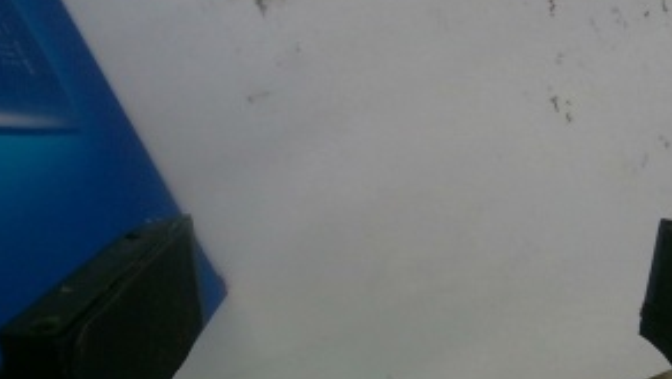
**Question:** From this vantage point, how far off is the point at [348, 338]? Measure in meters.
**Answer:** about 0.259 m

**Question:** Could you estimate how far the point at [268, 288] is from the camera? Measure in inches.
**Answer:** about 10.0 in

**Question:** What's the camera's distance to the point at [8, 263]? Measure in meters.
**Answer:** about 0.136 m

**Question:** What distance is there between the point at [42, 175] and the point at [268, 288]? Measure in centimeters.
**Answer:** about 12.1 cm

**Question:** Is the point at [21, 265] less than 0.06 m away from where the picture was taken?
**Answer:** nope

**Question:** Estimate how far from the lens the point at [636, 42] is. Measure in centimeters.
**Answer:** about 22.8 cm

